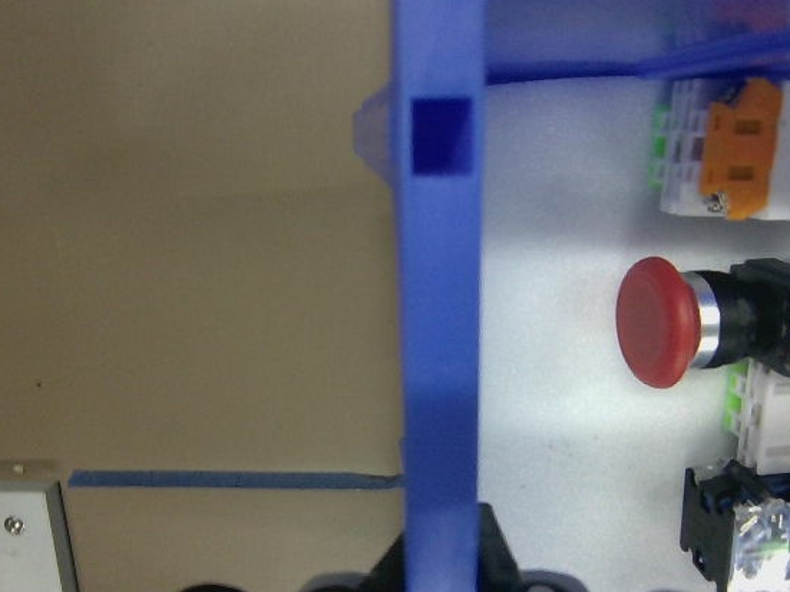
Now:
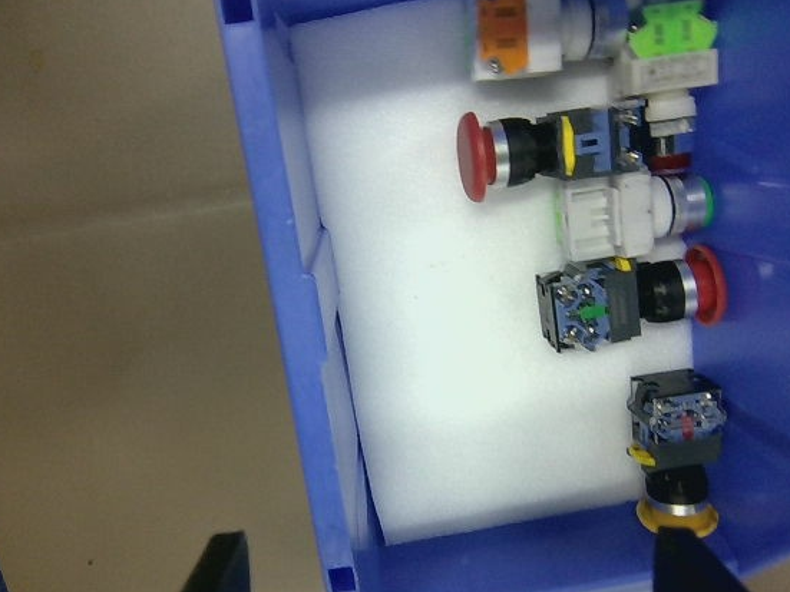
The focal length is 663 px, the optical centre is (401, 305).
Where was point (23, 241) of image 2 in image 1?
[18, 0]
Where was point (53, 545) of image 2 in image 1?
[8, 354]
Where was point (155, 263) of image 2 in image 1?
[155, 47]
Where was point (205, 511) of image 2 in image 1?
[173, 344]
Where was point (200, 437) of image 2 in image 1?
[178, 259]
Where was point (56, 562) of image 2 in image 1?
[9, 374]
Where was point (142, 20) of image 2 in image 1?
out of view
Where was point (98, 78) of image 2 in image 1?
out of view
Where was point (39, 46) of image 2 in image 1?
out of view
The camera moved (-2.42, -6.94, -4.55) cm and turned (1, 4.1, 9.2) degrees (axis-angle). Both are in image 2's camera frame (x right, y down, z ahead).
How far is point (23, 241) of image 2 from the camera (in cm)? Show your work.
Same point in image 1: (18, 0)
Lens distortion: small
Corrected for the turn = (18, 0) rotated by (-1, -4.1, -9.2) degrees = (-91, 71)
Parallax in y = 71 − 241 = -170 px
Pixels from centre = 71 − 305 = -234 px
Depth = (focal length × move down − pixels from centre × move ahead) ÷ parallax = (663 × (-6.94) − (-234) × (-4.55)) ÷ (-170) = (-4601.22 − 1064.7) ÷ (-170) = -5665.92 ÷ (-170) = 33.3 cm
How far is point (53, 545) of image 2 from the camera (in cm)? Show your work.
Same point in image 1: (8, 354)
Lens distortion: small
Corrected for the turn = (8, 354) rotated by (-1, -4.1, -9.2) degrees = (-45, 437)
Parallax in y = 437 − 545 = -108 px
Pixels from centre = 437 − 305 = 132 px
Depth = (focal length × move down − pixels from centre × move ahead) ÷ parallax = (663 × (-6.94) − 132 × (-4.55)) ÷ (-108) = (-4601.22 − (-600.6)) ÷ (-108) = -4000.62 ÷ (-108) = 37.0 cm
